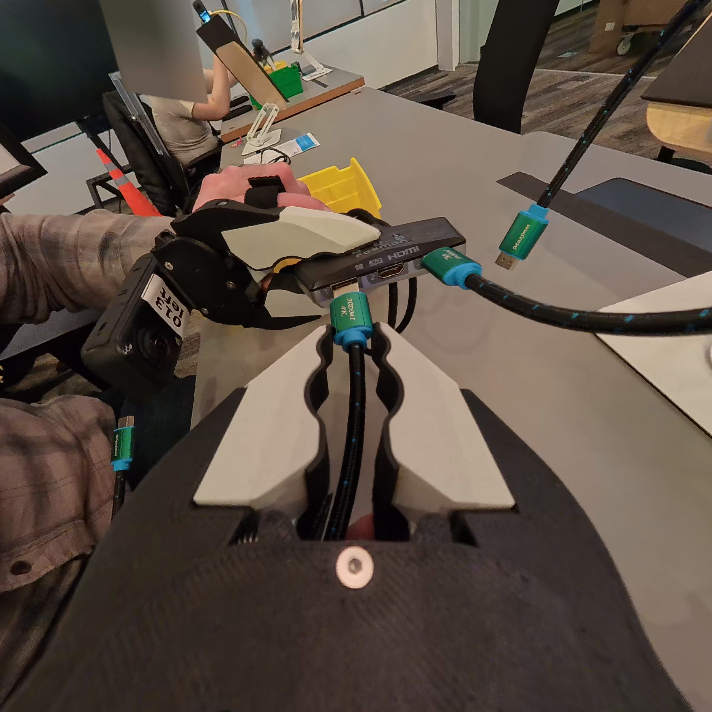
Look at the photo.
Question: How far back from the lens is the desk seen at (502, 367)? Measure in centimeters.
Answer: About 31.4 centimeters.

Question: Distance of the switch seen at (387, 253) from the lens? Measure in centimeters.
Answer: It's roughly 16.4 centimeters from the lens.

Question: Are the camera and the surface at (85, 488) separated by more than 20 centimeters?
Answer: Yes.

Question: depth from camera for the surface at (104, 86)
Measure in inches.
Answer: I'd estimate 99.7 inches.

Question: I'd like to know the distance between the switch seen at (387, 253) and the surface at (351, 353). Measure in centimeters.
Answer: Roughly 6.4 centimeters in a straight line.

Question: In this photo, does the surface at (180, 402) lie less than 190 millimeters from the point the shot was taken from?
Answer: No.

